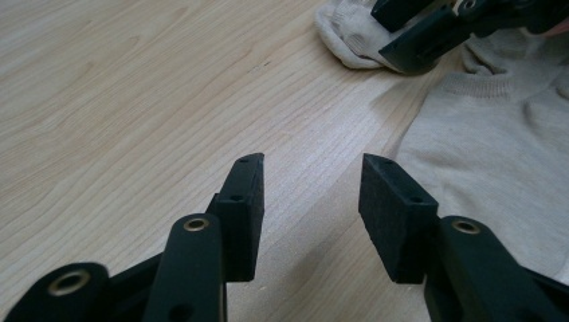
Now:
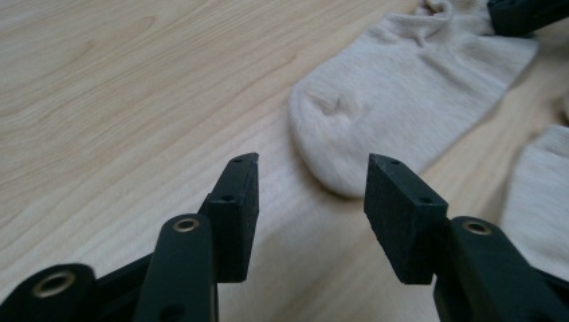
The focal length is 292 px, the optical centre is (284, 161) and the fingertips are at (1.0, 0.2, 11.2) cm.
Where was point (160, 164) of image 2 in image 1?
[150, 143]
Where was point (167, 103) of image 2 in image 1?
[152, 100]
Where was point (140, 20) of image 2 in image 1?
[127, 40]
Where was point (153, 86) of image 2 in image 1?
[141, 88]
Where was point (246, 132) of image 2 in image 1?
[213, 111]
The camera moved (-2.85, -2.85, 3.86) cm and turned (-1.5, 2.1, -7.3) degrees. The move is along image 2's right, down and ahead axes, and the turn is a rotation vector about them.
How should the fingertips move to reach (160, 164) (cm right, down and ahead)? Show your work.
Match in image 1: (150, 143)
Lens distortion: small
With the camera's turn undone = (150, 143) rotated by (1.5, -2.1, 7.3) degrees = (140, 117)
Shift in y = 117 - 164 = -47 px
Pixels from centre = 117 - 161 = -44 px
Depth = (focal length × move down - pixels from centre × move ahead) / shift = (292 × (-2.85) - (-44) × 3.86) / (-47) = (-832.2 - (-169.84)) / (-47) = -662.36 / (-47) = 14.1 cm
Right of the camera = (x - centre x) × depth / focal length = (160 - 284) × 14.1 / 292 = -6.0 cm
Down from the camera = (y - centre y) × depth / focal length = (164 - 161) × 14.1 / 292 = 0.1 cm
From the fingertips = (right, down, depth) - fingertips = (-6.0, 0.1, 14.1) - (1.0, 0.2, 11.2) = (-7.0, -0.1, 2.9) cm
Would closing now pinch that exact spot? no
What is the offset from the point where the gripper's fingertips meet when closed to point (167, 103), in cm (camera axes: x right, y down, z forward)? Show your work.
Match in image 1: (152, 100)
Lens distortion: small
With the camera's turn undone = (152, 100) rotated by (1.5, -2.1, 7.3) degrees = (148, 73)
Shift in y = 73 - 103 = -30 px
Pixels from centre = 73 - 161 = -88 px
Depth = (focal length × move down - pixels from centre × move ahead) / shift = (292 × (-2.85) - (-88) × 3.86) / (-30) = (-832.2 - (-339.68)) / (-30) = -492.52 / (-30) = 16.4 cm
Right of the camera = (x - centre x) × depth / focal length = (167 - 284) × 16.4 / 292 = -6.6 cm
Down from the camera = (y - centre y) × depth / focal length = (103 - 161) × 16.4 / 292 = -3.3 cm
From the fingertips = (right, down, depth) - fingertips = (-6.6, -3.3, 16.4) - (1.0, 0.2, 11.2) = (-7.6, -3.5, 5.2) cm
Would closing now pinch that exact spot? no
